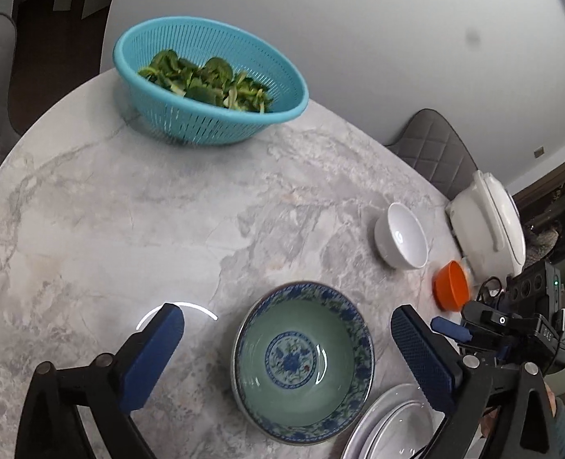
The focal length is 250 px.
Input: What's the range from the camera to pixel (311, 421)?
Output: 7.2 in.
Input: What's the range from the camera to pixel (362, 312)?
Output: 12.3 in.
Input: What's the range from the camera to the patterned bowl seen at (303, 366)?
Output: 9.0 in.
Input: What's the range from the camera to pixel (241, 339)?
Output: 6.8 in.
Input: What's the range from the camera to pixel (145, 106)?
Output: 8.5 in.
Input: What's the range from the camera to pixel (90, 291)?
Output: 6.6 in.
